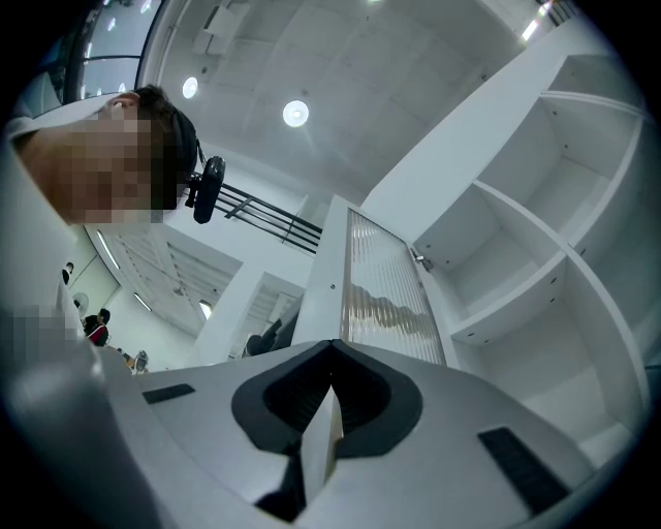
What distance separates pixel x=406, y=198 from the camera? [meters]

Pixel x=406, y=198 sits about 1.121 meters away.

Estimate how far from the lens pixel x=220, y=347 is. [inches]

About 33.0 inches.

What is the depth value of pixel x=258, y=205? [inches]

Depth: 88.1 inches.

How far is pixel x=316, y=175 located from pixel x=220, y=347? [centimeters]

Straight line: 402.4 centimeters.

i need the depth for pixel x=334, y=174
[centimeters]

394.1 centimeters or so.

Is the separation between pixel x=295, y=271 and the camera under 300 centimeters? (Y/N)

Y.

